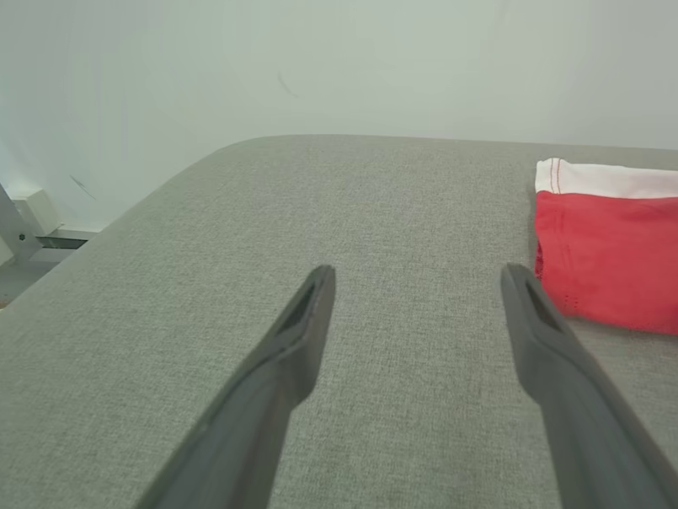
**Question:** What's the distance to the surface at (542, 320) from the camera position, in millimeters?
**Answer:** approx. 84 millimeters

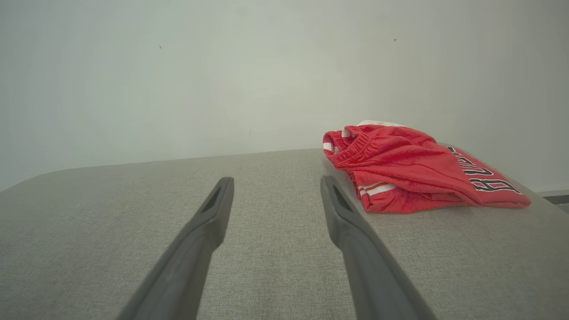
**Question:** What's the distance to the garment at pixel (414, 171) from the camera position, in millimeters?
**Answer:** approx. 262 millimeters

